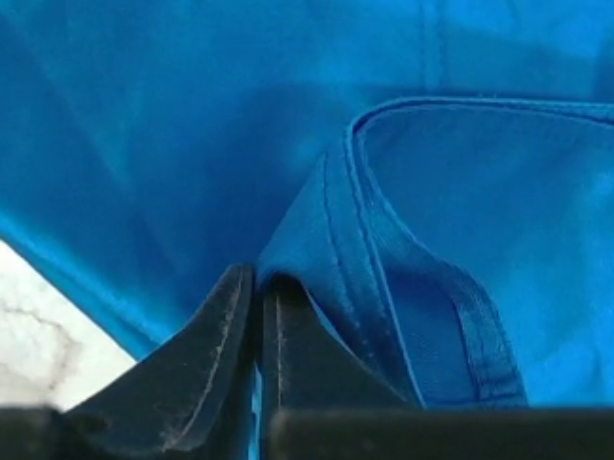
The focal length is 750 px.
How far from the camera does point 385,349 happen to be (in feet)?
0.413

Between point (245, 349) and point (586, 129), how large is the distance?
14.1 centimetres

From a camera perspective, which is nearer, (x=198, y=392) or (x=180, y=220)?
(x=198, y=392)

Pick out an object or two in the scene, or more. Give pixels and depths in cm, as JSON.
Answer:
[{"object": "napkin", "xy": [249, 12], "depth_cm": 18.8}]

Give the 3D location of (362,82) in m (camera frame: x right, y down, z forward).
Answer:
(0.015, -0.040, 0.200)

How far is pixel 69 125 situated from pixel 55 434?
157 mm

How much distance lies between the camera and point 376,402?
0.268 ft

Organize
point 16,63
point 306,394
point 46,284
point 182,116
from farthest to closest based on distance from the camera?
point 46,284 > point 182,116 > point 16,63 > point 306,394

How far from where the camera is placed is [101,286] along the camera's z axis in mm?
193

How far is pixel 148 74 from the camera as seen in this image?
185 millimetres

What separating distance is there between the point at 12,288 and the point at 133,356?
0.040 m

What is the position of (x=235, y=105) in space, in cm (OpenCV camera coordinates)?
(-1.9, -3.3, 19.5)

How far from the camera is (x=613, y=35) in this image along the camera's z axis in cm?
20.3

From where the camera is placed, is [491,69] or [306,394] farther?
[491,69]

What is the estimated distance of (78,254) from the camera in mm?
189

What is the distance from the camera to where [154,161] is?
0.192 metres

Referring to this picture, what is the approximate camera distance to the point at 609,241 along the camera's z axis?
217 mm
